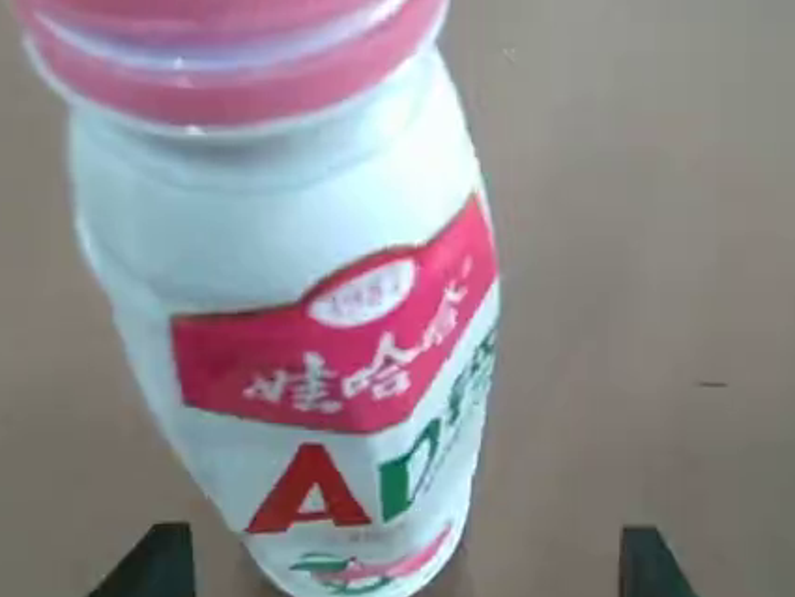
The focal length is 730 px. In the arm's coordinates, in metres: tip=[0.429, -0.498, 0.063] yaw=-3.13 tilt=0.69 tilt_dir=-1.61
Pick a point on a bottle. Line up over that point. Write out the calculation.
Bottle: pixel (318, 330)
Spot straight below the gripper: (411, 537)
Gap right in the picture ~ -0.009 m
Gap up in the picture ~ 0.001 m
Picture right, in the arm's axes = (cos(yaw), sin(yaw)) = (cos(-3.13), sin(-3.13)) = (-1.000, -0.012)
Picture up, in the arm's axes = (-sin(yaw), cos(yaw)) = (0.012, -1.000)
Move = gap right * picture right + gap up * picture up = -0.009 * (-1.000, -0.012) + 0.001 * (0.012, -1.000) = (0.009, -0.001) m
Goal = tip + move = (0.429, -0.498) + (0.009, -0.001) = (0.438, -0.499) m
Length of the move = sqrt(0.009**2 + (-0.001)**2) = 0.009 m
Already lined up (within 0.02 m)? 0.009 < 0.02, so yes
